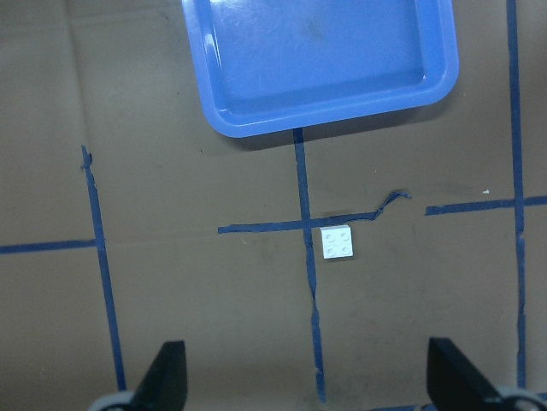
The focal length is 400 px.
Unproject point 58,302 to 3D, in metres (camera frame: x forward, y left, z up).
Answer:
(0.470, 0.262, -0.119)

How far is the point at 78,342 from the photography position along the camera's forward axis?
0.474 metres

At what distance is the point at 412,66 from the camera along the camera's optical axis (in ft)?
1.407

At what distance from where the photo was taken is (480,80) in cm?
43.0

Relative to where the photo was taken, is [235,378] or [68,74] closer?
[68,74]

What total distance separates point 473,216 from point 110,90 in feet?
1.417

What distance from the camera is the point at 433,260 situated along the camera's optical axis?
0.453 metres

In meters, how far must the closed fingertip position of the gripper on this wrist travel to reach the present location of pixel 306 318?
0.315

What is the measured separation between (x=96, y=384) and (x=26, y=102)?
342 millimetres

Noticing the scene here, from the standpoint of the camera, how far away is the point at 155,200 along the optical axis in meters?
0.453

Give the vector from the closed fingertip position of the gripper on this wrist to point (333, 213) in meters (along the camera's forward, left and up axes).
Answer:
(0.290, -0.052, 0.048)

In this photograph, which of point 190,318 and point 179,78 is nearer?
point 179,78

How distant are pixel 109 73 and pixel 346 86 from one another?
26.3 cm

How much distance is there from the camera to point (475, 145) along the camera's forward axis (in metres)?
0.437

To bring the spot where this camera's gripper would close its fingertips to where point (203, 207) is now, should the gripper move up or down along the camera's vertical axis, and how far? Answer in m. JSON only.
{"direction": "up", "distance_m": 0.054}

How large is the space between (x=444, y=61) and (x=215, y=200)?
0.283m

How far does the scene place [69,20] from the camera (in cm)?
43.4

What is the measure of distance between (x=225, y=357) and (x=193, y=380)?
49 millimetres

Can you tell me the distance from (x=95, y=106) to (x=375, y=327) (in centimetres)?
40.9

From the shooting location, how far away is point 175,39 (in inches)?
17.05

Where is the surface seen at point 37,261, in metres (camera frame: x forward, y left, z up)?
(0.465, 0.285, -0.069)

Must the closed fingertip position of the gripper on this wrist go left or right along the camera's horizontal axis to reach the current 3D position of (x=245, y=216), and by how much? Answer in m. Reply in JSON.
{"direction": "left", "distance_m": 0.048}

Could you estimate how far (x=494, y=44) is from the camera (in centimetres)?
42.5

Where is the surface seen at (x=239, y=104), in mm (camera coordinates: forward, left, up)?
(437, 43, 108)
